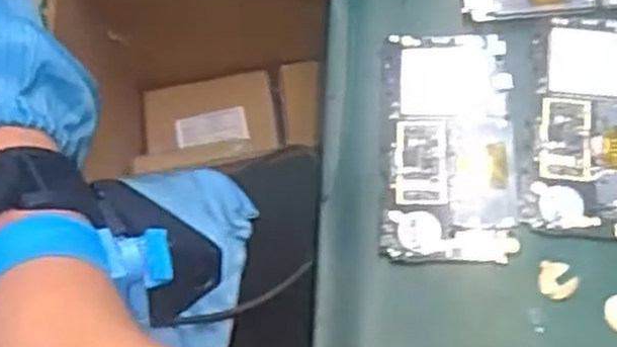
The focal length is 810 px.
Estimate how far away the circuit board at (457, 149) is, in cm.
41.4
